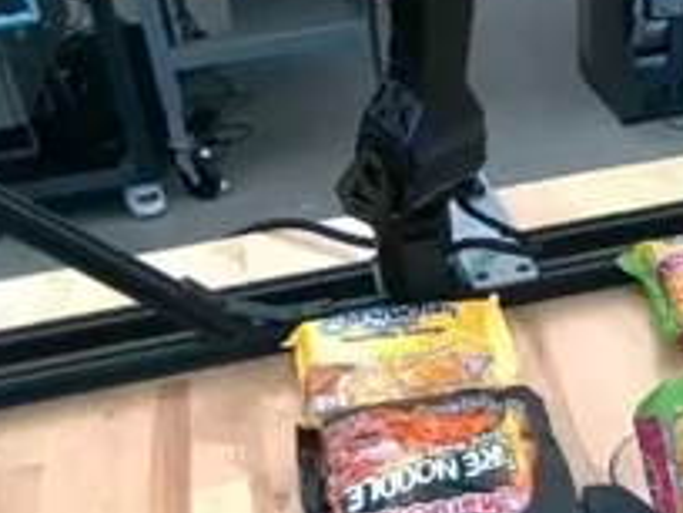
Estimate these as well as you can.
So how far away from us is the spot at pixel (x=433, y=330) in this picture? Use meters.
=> 0.715
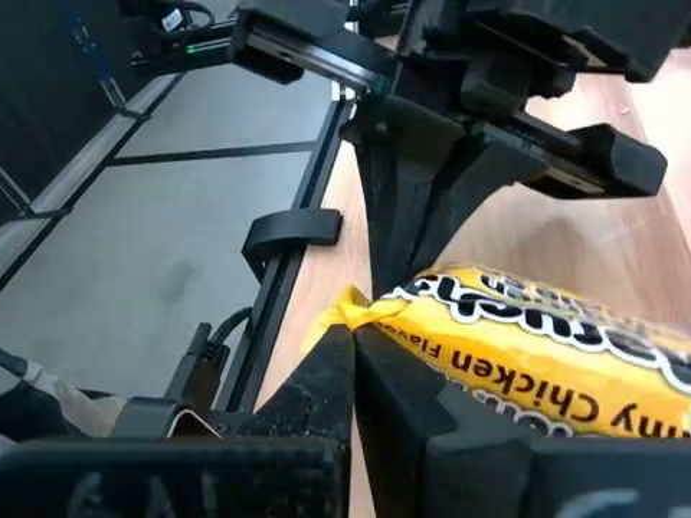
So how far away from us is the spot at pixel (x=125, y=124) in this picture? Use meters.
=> 2.382
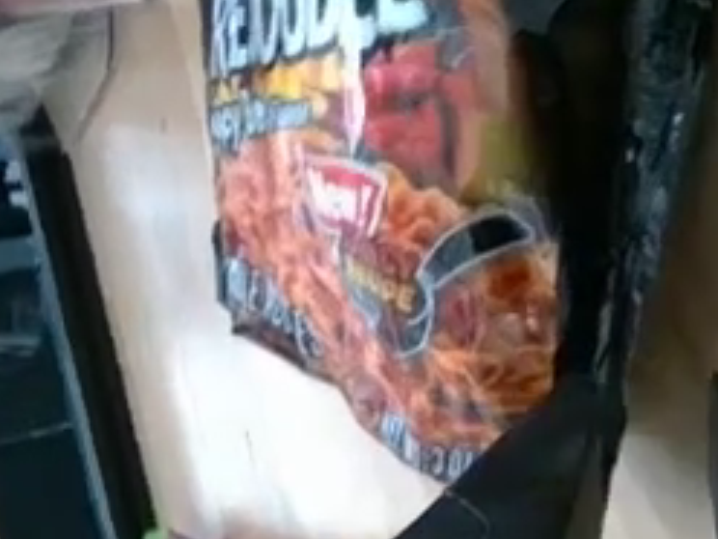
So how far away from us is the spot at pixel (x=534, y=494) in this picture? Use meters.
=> 0.072
